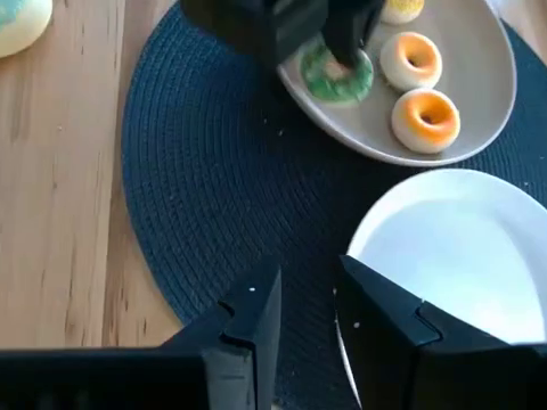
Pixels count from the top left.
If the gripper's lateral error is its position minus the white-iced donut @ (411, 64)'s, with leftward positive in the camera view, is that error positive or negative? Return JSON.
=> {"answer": "positive"}
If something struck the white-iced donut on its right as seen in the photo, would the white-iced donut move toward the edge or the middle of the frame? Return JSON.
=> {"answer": "the middle"}
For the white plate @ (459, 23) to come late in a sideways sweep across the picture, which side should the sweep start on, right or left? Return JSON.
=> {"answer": "left"}
